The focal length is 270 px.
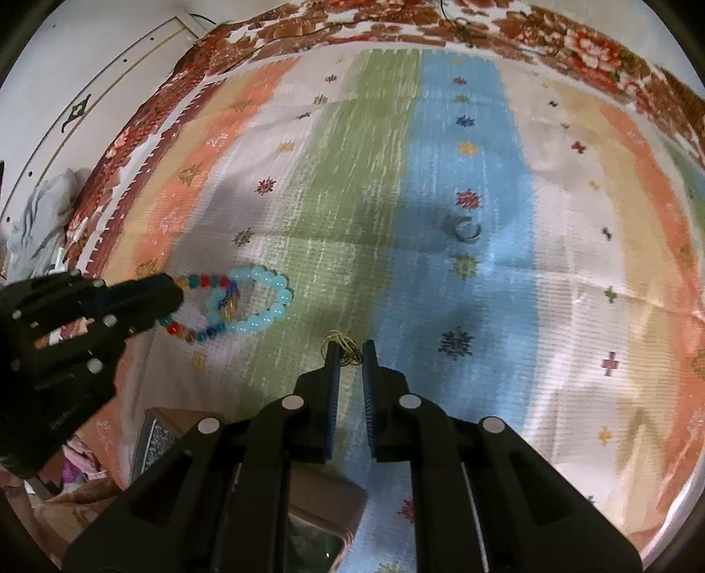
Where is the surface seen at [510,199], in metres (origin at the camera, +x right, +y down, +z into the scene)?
(0.135, -0.073, 0.194)

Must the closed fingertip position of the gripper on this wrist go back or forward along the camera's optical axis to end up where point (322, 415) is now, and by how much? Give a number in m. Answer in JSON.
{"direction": "back", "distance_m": 0.054}

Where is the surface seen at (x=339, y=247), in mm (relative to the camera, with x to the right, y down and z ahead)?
(-10, -29, 210)

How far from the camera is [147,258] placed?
25.4cm

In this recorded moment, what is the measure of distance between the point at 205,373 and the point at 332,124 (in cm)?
28.6

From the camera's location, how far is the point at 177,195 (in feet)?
0.922

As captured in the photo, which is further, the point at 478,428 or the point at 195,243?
the point at 195,243

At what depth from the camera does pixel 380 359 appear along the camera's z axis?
0.174 m

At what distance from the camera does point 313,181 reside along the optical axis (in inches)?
9.47

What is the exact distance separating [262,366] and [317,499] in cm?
10.5

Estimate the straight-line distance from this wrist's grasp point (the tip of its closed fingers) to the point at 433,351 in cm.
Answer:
6.6

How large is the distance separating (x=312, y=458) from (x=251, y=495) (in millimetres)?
26

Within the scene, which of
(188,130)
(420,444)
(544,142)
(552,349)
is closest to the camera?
(420,444)

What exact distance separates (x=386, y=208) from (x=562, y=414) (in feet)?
0.697

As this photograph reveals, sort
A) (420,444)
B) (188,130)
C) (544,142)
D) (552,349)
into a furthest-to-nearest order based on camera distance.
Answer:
(188,130) → (544,142) → (552,349) → (420,444)

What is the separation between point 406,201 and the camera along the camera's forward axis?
0.214m

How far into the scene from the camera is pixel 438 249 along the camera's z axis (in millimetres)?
194

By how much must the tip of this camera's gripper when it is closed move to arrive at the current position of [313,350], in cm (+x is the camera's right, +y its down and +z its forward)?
(-2.8, 0.9, 5.7)

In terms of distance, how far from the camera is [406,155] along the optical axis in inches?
9.11

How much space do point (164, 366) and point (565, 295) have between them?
344mm

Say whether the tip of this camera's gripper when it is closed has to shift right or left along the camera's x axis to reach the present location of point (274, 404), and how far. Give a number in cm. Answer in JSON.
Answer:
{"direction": "left", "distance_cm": 2.5}

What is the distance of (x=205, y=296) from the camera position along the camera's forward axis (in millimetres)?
217

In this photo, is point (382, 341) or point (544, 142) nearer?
point (382, 341)

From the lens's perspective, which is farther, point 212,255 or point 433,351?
point 212,255

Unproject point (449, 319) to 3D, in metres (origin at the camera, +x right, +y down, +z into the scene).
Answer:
(0.066, 0.023, 0.175)

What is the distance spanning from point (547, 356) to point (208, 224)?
1.061 ft

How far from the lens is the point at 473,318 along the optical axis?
6.73 inches
